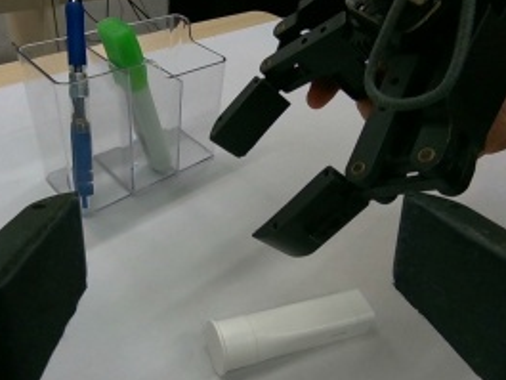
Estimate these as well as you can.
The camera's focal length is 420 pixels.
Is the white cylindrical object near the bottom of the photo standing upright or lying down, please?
Lying on its side
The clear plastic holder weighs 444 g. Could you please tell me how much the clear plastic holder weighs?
The clear plastic holder weighs 444 g.
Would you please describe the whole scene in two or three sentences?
A white cylindrical object lies on a white tabletop, with a gripper's dark jaws at the left and right edges of the view. At the upper left, a clear plastic holder contains a blue pen and a white item with a bright green top. At the upper right, another dark mechanical gripper reaches into view, with part of a person's hand visible behind it.
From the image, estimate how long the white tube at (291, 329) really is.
~9.1cm
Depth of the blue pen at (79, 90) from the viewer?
~22.8cm
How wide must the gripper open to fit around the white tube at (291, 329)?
~2.3cm
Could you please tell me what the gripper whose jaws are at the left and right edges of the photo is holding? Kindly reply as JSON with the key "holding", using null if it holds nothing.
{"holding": null}
